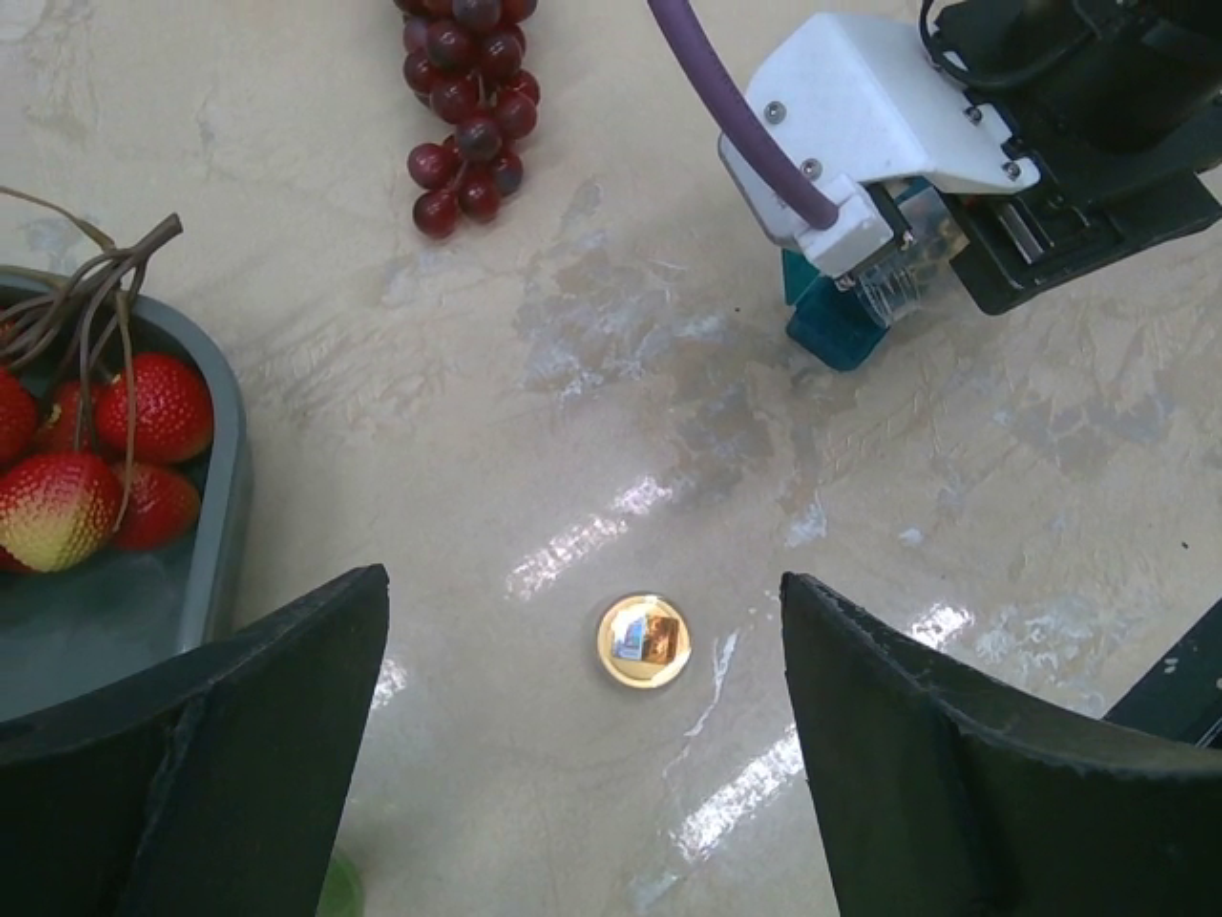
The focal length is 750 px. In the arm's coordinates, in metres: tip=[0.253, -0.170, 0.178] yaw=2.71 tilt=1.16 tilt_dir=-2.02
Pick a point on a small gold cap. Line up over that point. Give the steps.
Small gold cap: at (642, 631)
Where the gripper would land: (583, 651)
Error right in the picture ≈ 0.023 m
Error up in the picture ≈ 0.006 m
Picture right, in the arm's axes = (cos(yaw), sin(yaw)) = (cos(2.71), sin(2.71)) = (-0.908, 0.418)
Picture up, in the arm's axes = (-sin(yaw), cos(yaw)) = (-0.418, -0.908)
Move = error right × picture right + error up × picture up = 0.023 × (-0.908, 0.418) + 0.006 × (-0.418, -0.908) = (-0.023, 0.004) m
New position = tip + move = (0.253, -0.170) + (-0.023, 0.004) = (0.230, -0.166) m
Length of the move = √((-0.023)² + 0.004²) = 0.023 m
Lined up already (within 0.02 m)? 0.023 ≥ 0.02, so no
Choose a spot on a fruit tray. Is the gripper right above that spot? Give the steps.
Fruit tray: at (86, 625)
Where the gripper would land: (583, 651)
Error right in the picture ≈ -0.198 m
Error up in the picture ≈ 0.008 m
Picture right, in the arm's axes = (cos(yaw), sin(yaw)) = (cos(2.71), sin(2.71)) = (-0.908, 0.418)
Picture up, in the arm's axes = (-sin(yaw), cos(yaw)) = (-0.418, -0.908)
Move = error right × picture right + error up × picture up = -0.198 × (-0.908, 0.418) + 0.008 × (-0.418, -0.908) = (0.176, -0.090) m
New position = tip + move = (0.253, -0.170) + (0.176, -0.090) = (0.429, -0.260) m
Length of the move = √(0.176² + (-0.090)²) = 0.198 m
Lined up (within 0.02 m)? 0.198 ≥ 0.02, so no
